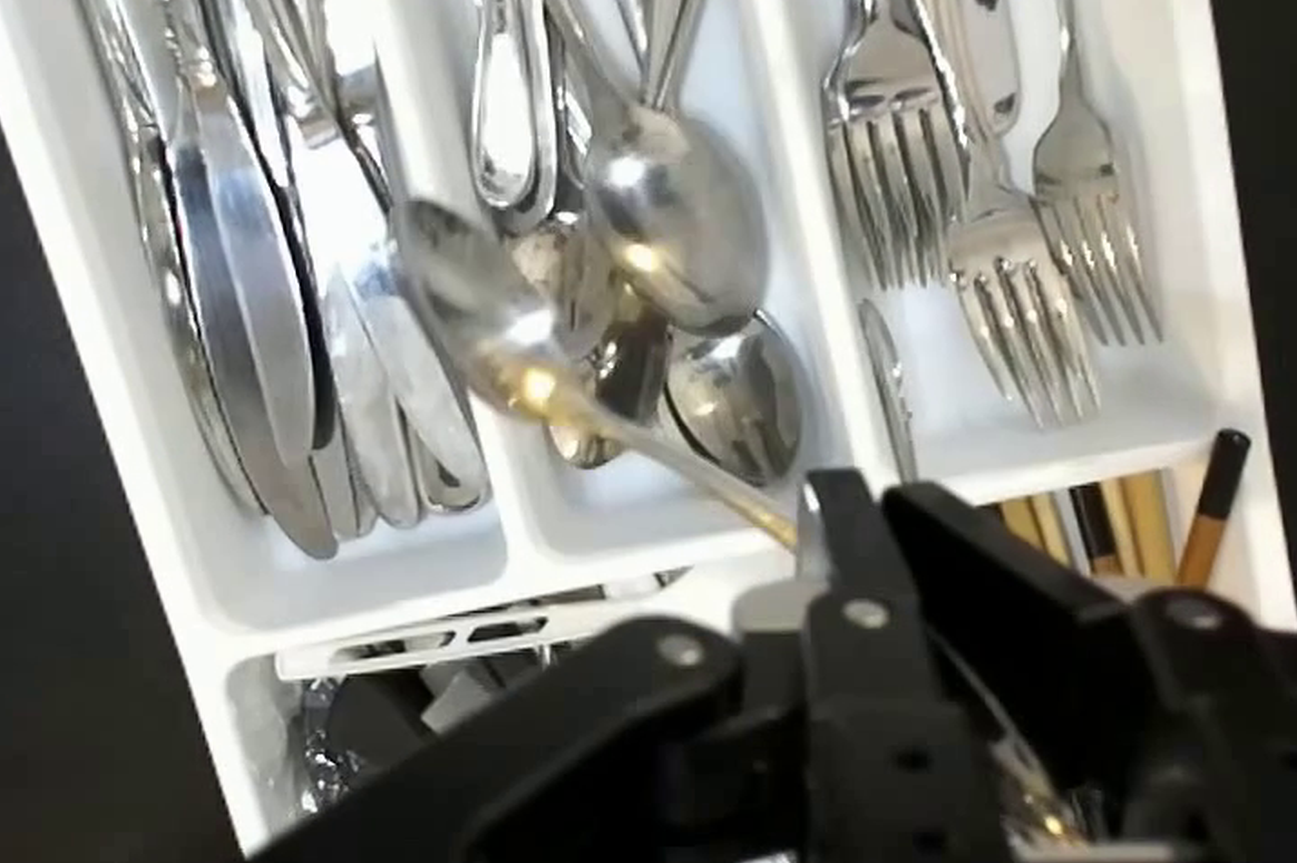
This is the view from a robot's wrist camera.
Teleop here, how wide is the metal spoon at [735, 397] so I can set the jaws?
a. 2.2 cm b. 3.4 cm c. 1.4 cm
b
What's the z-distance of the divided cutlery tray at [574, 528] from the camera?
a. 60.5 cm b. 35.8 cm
b
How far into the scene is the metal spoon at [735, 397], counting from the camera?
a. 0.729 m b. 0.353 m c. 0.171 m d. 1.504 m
b
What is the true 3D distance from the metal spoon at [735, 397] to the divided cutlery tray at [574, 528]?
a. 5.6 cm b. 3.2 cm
a
